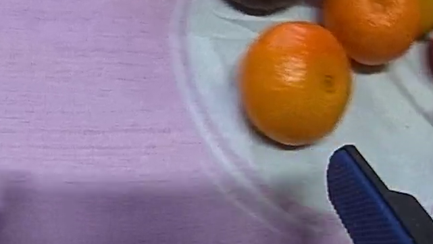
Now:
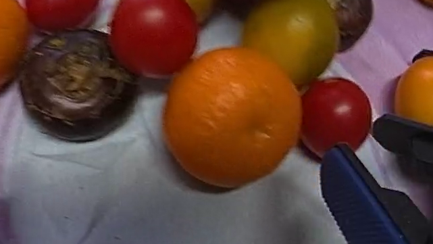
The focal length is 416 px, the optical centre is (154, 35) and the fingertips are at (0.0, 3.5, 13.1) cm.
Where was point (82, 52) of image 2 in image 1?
out of view
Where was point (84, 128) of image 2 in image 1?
out of view
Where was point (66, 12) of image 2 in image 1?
out of view
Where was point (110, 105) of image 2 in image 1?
out of view
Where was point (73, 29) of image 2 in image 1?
out of view
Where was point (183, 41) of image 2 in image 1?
out of view
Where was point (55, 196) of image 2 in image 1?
[229, 47]
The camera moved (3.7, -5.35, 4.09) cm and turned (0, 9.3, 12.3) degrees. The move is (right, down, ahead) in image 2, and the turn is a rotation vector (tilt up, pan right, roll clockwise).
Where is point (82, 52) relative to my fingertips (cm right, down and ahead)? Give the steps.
Match in image 1: out of view, so can't triangulate
Depth ≈ 14.2 cm
Right of the camera = (x - centre x) * depth / focal length = (82 - 154) * 14.2 / 416 = -2.5 cm
Down from the camera = (y - centre y) * depth / focal length = (52 - 35) * 14.2 / 416 = 0.6 cm
Offset = (right, down, depth) - fingertips = (-2.5, 0.6, 14.2) - (0.0, 3.5, 13.1) = (-2.5, -2.9, 1.1) cm
Is that point where the fingertips would close? no
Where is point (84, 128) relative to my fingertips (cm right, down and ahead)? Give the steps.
Match in image 1: out of view, so can't triangulate
Depth ≈ 13.3 cm
Right of the camera = (x - centre x) * depth / focal length = (84 - 154) * 13.3 / 416 = -2.2 cm
Down from the camera = (y - centre y) * depth / focal length = (128 - 35) * 13.3 / 416 = 3.0 cm
Offset = (right, down, depth) - fingertips = (-2.2, 3.0, 13.3) - (0.0, 3.5, 13.1) = (-2.2, -0.5, 0.2) cm
Is that point where the fingertips would close? maybe
